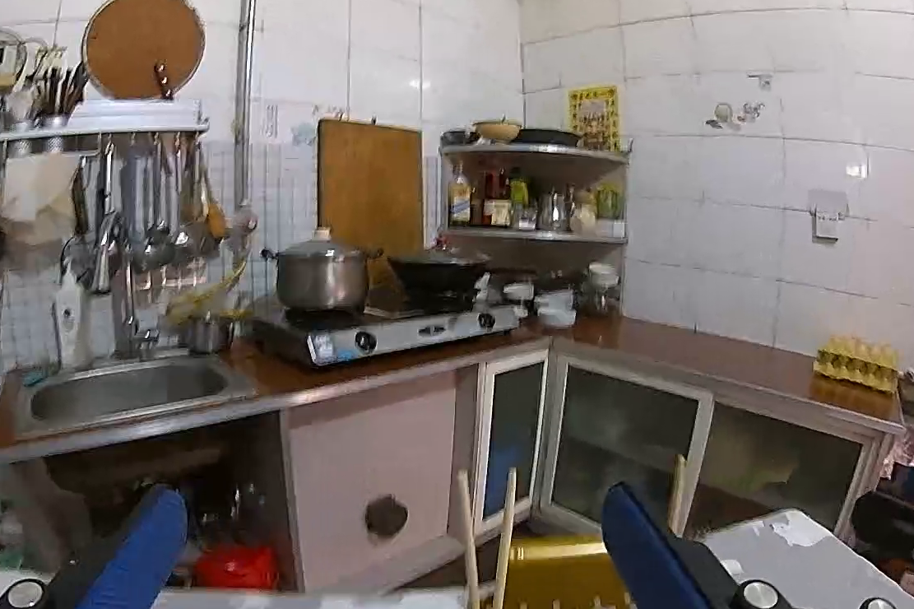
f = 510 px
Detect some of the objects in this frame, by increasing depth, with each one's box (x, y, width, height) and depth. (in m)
- stainless steel sink: [18, 356, 237, 78]; 1.013 m
- silver cooking pot: [262, 228, 120, 84]; 1.233 m
- gas stove: [252, 291, 268, 77]; 1.271 m
- silver cooking pot: [182, 311, 53, 44]; 1.326 m
- black wok: [387, 249, 101, 46]; 1.449 m
- white bowl: [538, 307, 39, 22]; 1.669 m
- wooden cutting board: [318, 119, 107, 167]; 1.678 m
- white bowl: [536, 289, 38, 21]; 1.868 m

